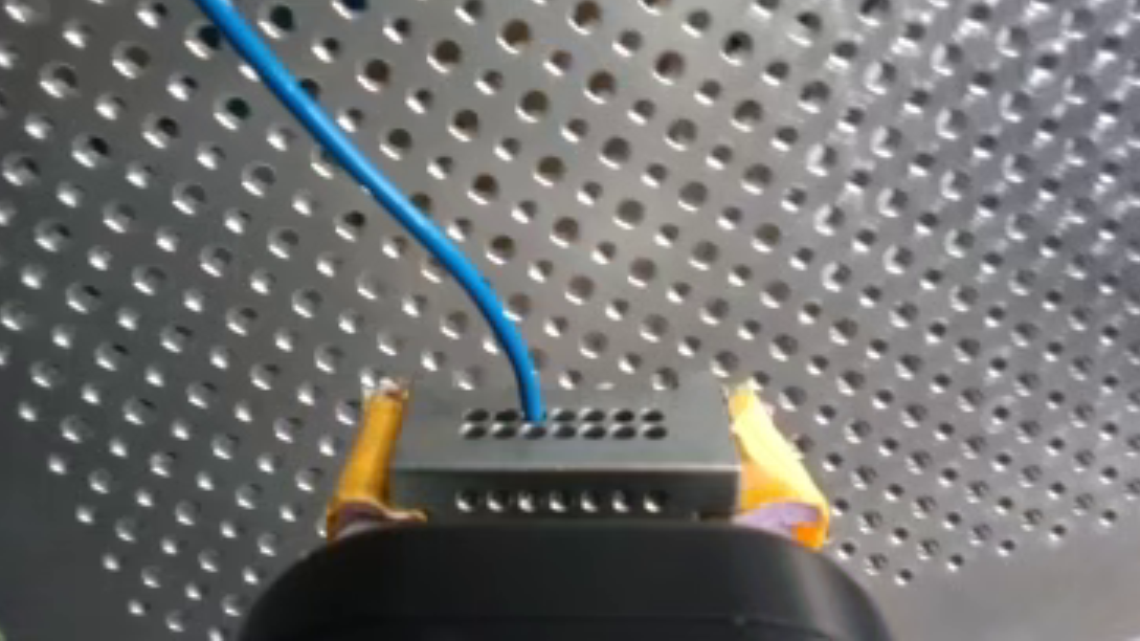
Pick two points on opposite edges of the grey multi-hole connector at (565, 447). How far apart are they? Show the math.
True size ≈ 4.0 cm
Opposite edges: (397, 447), (733, 447)
Size in pixels = 733 − 397 = 336 px
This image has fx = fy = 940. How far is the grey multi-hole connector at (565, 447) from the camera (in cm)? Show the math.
Depth = focal length × true size / size in pixels = 940 × 4.0 / 336 = 11.2 cm
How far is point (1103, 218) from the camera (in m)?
0.306
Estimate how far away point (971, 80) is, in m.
0.283
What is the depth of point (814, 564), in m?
0.082
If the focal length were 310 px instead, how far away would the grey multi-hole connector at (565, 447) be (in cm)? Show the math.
Depth = focal length × true size / size in pixels = 310 × 4.0 / 336 = 3.7 cm
